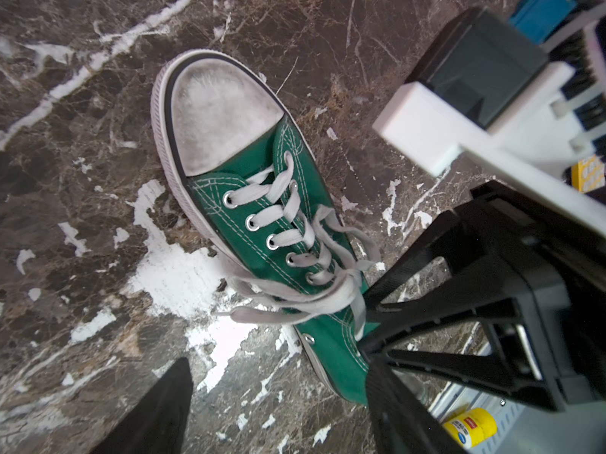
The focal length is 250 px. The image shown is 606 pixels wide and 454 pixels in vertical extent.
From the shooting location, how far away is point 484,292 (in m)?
0.108

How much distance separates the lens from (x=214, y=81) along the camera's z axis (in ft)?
0.426

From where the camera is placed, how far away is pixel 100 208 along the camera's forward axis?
140 mm

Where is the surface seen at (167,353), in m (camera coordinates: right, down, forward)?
(-0.091, 0.080, 0.162)

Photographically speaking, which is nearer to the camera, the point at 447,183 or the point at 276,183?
the point at 276,183

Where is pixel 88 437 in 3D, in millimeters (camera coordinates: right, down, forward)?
(-131, 121, 142)

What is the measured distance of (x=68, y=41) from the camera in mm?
129

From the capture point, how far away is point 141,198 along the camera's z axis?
150 mm

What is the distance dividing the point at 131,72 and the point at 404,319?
201 millimetres

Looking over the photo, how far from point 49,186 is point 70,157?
0.019 m

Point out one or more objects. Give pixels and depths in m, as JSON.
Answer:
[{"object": "marble table", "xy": [22, 255], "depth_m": 0.123}]

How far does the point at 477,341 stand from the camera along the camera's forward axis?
33.1cm

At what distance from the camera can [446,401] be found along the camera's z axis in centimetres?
30.8

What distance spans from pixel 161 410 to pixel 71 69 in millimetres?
172

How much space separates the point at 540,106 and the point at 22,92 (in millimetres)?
231

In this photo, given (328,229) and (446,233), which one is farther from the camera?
(328,229)

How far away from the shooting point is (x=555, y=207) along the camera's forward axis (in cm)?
11.2

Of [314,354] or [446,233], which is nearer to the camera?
[446,233]
